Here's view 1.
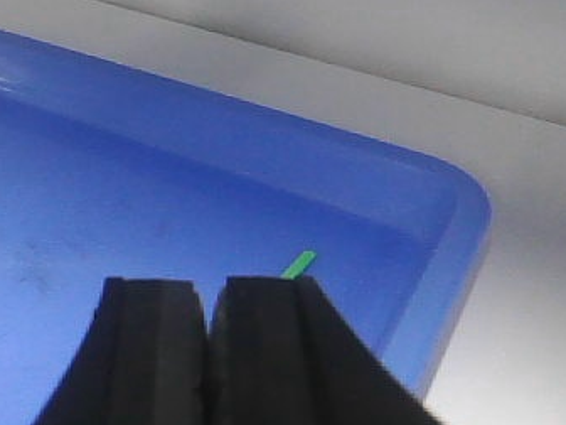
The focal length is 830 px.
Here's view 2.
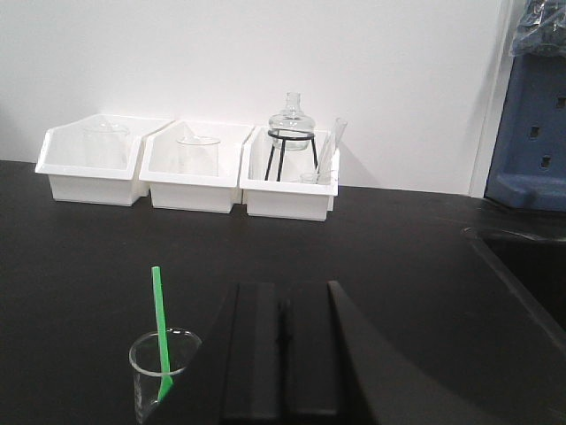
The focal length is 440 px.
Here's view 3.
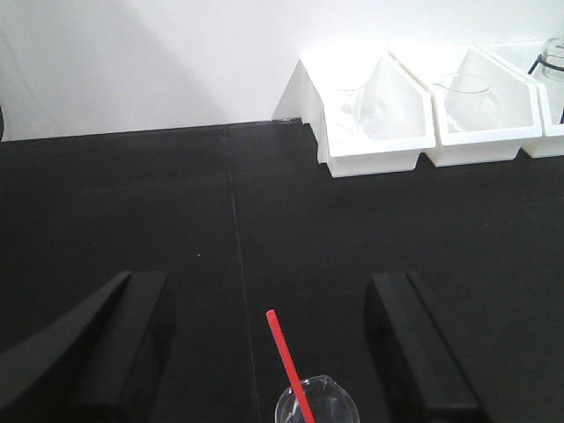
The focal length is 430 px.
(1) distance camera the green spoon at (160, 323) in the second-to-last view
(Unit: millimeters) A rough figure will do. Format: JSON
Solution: {"estimate_mm": 314}
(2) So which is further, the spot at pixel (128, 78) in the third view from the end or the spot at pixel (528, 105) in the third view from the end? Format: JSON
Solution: {"estimate": "spot at pixel (528, 105) in the third view from the end"}
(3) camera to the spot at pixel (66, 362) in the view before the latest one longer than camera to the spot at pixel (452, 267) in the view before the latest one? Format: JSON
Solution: {"estimate": false}
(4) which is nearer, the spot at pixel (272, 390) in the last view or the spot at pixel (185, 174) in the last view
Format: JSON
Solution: {"estimate": "spot at pixel (272, 390) in the last view"}
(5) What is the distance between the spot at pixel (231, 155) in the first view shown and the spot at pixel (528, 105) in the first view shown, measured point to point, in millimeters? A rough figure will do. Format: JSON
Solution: {"estimate_mm": 199}
